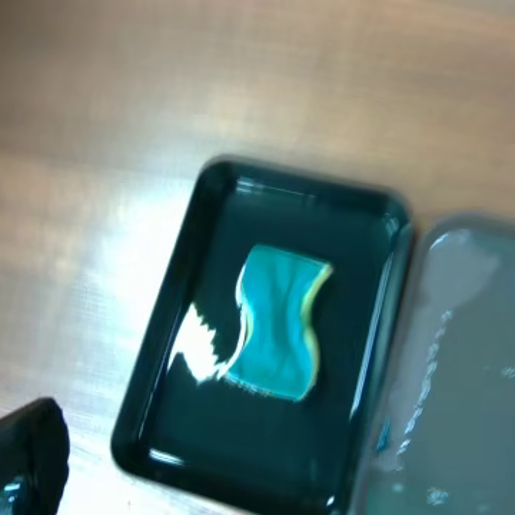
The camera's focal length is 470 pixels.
(1) How far forward must the end effector still travel before its fingertips draw level with the sponge (inches)? No need to be exact.
Solution: ~9 in.
(2) Would a move to the left bring the gripper in line with the sponge? Reply YES or NO.
Solution: YES.
